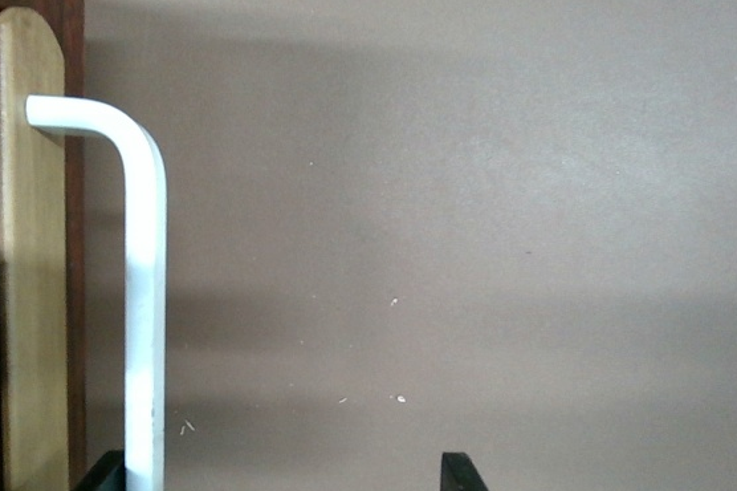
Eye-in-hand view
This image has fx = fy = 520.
**Is the handle located at 142,350 located on the left relative to the gripper in this image?**
Yes

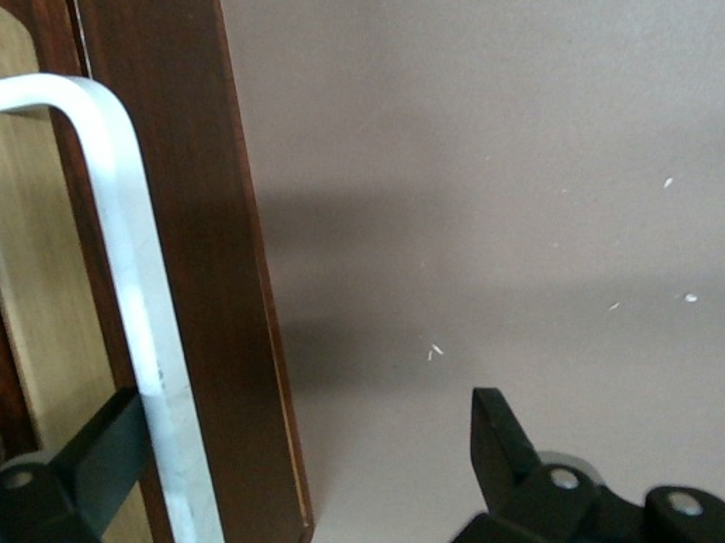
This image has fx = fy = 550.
**Is the white handle located at 138,292 located on the left relative to the gripper in this image?**
Yes

